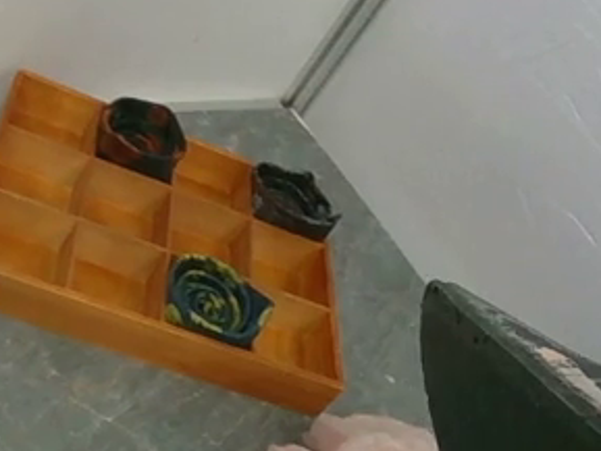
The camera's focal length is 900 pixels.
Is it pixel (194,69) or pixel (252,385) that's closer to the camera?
Pixel (252,385)
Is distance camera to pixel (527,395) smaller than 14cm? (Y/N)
Y
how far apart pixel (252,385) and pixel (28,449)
21.1cm
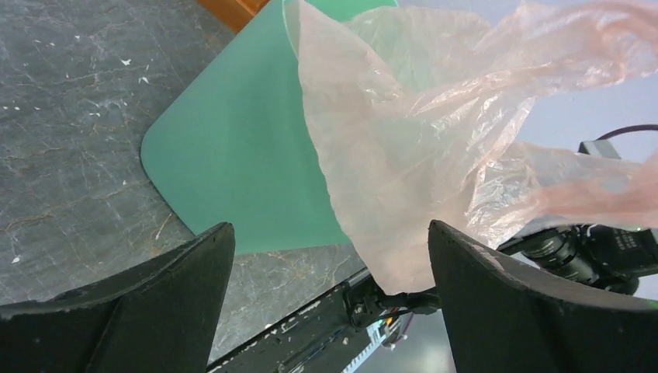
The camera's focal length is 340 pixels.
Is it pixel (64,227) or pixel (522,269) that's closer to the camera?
Pixel (522,269)
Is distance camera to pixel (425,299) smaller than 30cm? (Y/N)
N
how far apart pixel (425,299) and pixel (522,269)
45.8cm
